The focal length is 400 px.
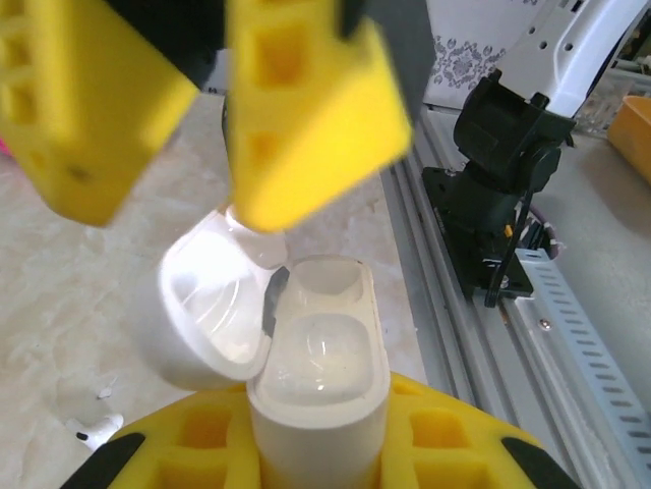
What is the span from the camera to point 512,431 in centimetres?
6.3

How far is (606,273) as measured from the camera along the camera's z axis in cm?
42.1

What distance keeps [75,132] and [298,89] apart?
0.064 m

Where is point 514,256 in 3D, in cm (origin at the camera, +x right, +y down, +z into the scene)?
(19.4, 0.8, 39.5)

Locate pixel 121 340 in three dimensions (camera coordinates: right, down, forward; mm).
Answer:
(-136, 64, 273)

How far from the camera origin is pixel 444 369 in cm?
30.2

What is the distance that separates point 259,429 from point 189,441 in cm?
2.0

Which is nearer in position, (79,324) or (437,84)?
(79,324)

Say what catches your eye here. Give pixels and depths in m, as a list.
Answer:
- table (60, 306): 0.283 m
- white charging case (319, 358): 0.065 m

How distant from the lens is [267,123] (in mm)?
66

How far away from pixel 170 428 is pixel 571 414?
1.044 ft

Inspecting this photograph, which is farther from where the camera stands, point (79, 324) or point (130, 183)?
point (79, 324)

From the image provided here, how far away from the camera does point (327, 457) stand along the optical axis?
5.3cm

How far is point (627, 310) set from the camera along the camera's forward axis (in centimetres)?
38.4

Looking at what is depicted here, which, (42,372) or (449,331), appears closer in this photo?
(42,372)

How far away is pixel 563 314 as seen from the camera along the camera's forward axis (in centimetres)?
36.3

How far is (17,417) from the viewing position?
228 millimetres

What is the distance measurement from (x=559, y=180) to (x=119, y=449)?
62.8cm
